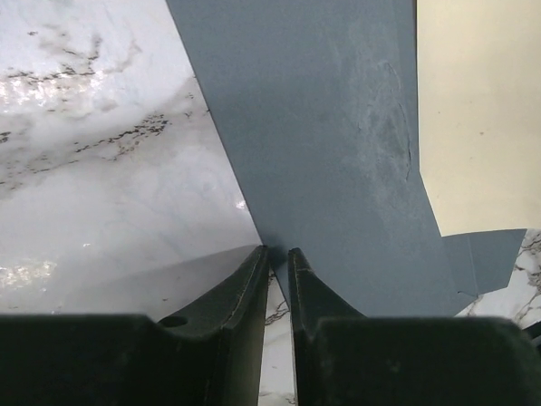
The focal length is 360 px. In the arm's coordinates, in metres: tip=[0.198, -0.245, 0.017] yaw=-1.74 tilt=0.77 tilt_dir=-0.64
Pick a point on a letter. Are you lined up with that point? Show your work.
Letter: at (489, 108)
Where the gripper would land if lowered vertically: (273, 253)
Offset right in the image ~ 0.105 m
Offset up in the image ~ 0.062 m
Image right, in the arm's axes = (cos(yaw), sin(yaw)) = (cos(-1.74), sin(-1.74)) = (-0.168, -0.986)
Image up, in the arm's axes = (-sin(yaw), cos(yaw)) = (0.986, -0.168)
Move = offset right * image right + offset up * image up = 0.105 * (-0.168, -0.986) + 0.062 * (0.986, -0.168) = (0.043, -0.114) m
New position = tip + move = (0.198, -0.245) + (0.043, -0.114) = (0.241, -0.359) m
Distance to move = sqrt(0.043**2 + (-0.114)**2) = 0.122 m
Lined up (within 0.02 m)? 0.122 >= 0.02, so no
